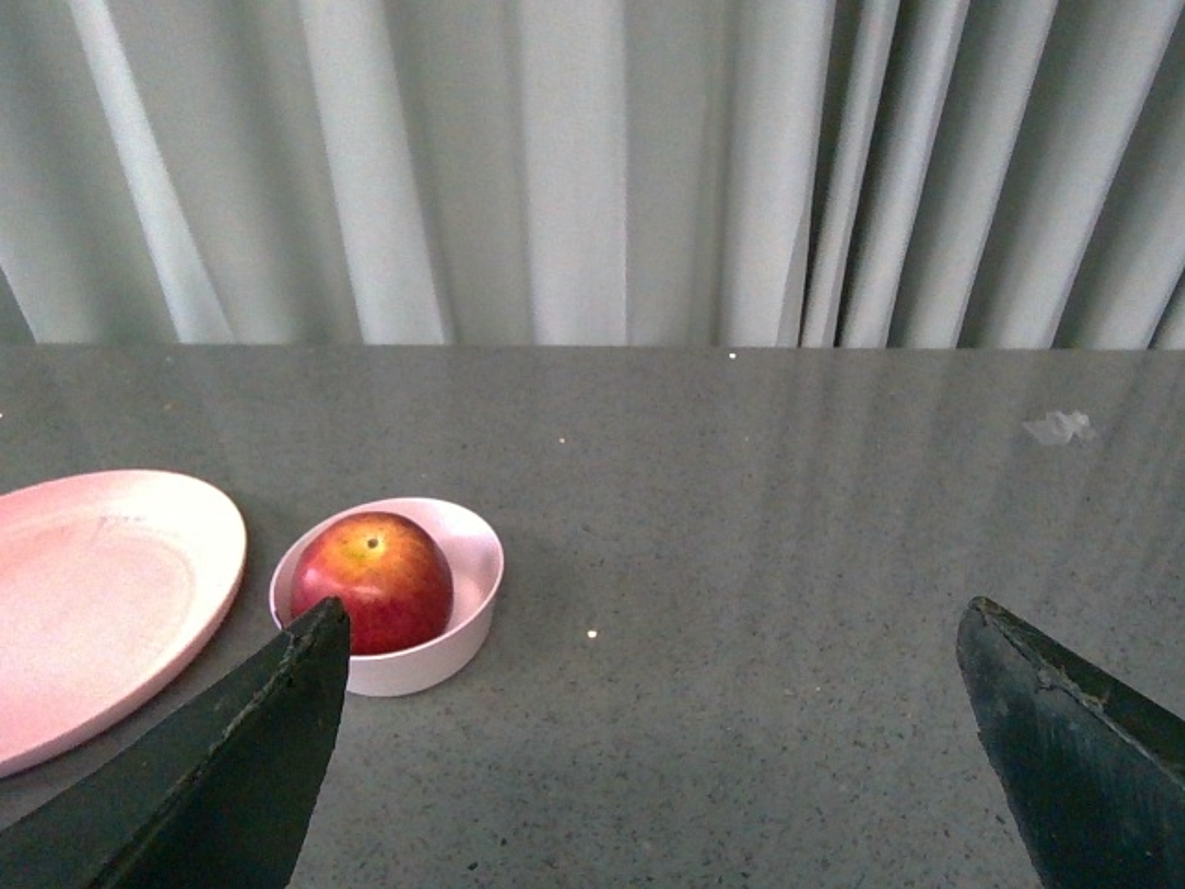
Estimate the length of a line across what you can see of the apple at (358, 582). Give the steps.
True size ~ 7.6 cm
Edge pixels: (293, 582), (450, 582)
Apparent size = 450 - 293 = 157 px
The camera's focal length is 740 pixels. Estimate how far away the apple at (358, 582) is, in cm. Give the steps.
Distance = focal length * true size / apparent size = 740 * 7.6 / 157 = 35.8 cm
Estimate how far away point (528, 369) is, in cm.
68.3
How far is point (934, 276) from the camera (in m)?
0.67
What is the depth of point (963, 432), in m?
0.58
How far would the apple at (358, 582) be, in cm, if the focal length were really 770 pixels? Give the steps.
Distance = focal length * true size / apparent size = 770 * 7.6 / 157 = 37.3 cm
